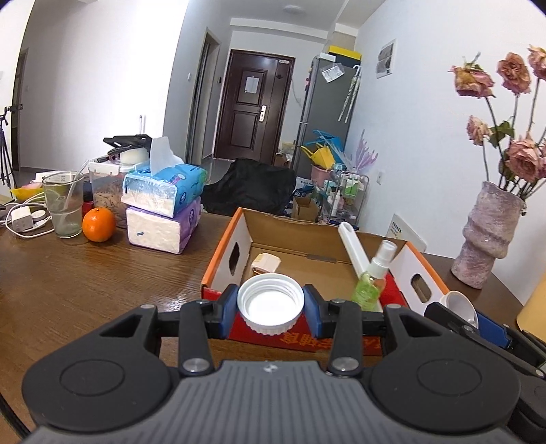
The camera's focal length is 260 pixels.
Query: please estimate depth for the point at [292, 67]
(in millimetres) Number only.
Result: 3890
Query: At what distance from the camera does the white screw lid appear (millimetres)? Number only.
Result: 137
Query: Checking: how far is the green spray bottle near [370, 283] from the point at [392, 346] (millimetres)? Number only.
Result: 218
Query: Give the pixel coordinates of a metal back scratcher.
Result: not in frame
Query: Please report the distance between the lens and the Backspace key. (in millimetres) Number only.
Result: can't see any Backspace key
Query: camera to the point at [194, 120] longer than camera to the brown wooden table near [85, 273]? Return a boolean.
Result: true
